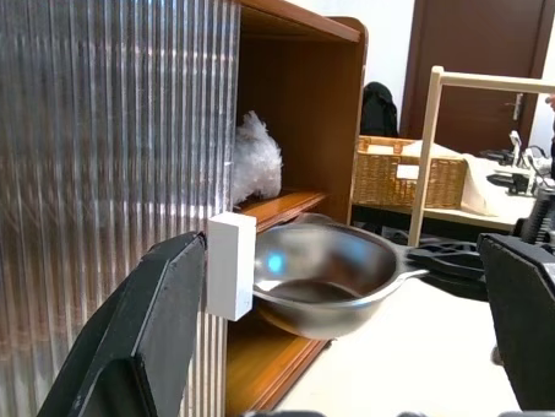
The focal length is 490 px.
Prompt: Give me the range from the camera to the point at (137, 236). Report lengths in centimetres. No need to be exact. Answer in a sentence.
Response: Measured from the camera, the point at (137, 236) is 24 centimetres away.

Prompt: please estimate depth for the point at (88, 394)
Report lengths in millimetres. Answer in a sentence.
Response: Seen from the camera, the point at (88, 394) lies at a depth of 65 millimetres.

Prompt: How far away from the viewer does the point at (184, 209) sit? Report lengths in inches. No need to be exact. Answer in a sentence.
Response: The point at (184, 209) has a depth from the camera of 10 inches.

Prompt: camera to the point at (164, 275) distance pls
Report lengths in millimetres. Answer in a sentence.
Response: The point at (164, 275) has a depth from the camera of 85 millimetres.

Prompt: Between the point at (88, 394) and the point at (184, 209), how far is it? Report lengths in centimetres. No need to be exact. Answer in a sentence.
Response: A straight line from the point at (184, 209) to the point at (88, 394) would be 20 centimetres long.

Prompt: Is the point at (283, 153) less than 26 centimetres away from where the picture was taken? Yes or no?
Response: No

